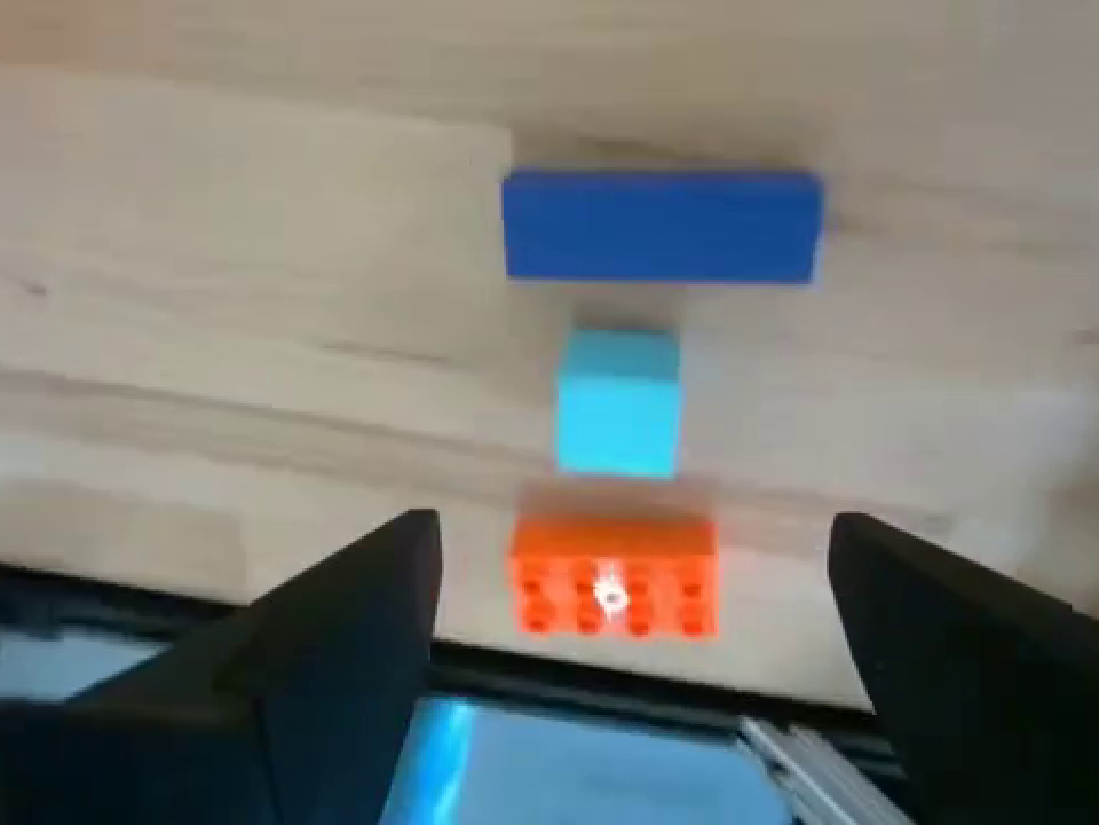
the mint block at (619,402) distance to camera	19 centimeters
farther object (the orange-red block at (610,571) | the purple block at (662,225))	the orange-red block
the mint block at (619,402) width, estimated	3 centimeters
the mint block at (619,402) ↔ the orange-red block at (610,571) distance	7 centimeters
